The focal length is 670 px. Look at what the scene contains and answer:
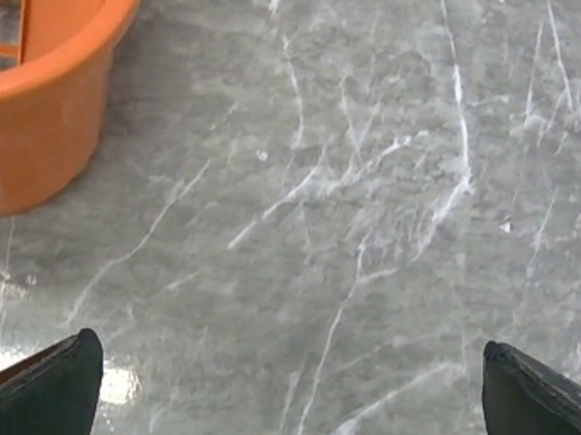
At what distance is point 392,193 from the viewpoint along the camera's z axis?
44.6 cm

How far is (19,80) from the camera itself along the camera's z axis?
8.84 inches

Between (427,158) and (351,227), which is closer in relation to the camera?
(351,227)

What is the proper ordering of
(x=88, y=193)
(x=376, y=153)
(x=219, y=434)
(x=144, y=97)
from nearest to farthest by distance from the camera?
(x=219, y=434) < (x=88, y=193) < (x=144, y=97) < (x=376, y=153)

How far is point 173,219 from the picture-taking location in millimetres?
400

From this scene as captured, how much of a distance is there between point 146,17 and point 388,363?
0.270 m

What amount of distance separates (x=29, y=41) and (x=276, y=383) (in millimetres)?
247

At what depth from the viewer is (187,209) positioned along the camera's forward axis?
405 mm

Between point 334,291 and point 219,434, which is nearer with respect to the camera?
point 219,434

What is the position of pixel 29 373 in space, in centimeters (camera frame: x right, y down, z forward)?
(-4.6, 2.8, 11.6)

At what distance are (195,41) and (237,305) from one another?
179mm

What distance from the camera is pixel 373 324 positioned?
410 mm

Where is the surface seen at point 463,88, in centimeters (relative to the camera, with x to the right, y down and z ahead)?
(12.8, -9.4, 49.4)

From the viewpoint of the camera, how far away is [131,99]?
1.381 ft

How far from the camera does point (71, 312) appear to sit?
1.201 ft

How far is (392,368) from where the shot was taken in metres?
0.402

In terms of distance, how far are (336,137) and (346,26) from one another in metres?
0.091

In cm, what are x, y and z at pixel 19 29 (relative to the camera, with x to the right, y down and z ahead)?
(-15.8, -10.9, 40.3)

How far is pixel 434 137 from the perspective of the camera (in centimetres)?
47.1

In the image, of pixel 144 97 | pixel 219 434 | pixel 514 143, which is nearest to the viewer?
pixel 219 434

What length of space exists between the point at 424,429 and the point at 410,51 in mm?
269

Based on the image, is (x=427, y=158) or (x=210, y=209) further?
(x=427, y=158)

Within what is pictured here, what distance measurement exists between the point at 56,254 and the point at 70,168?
54mm
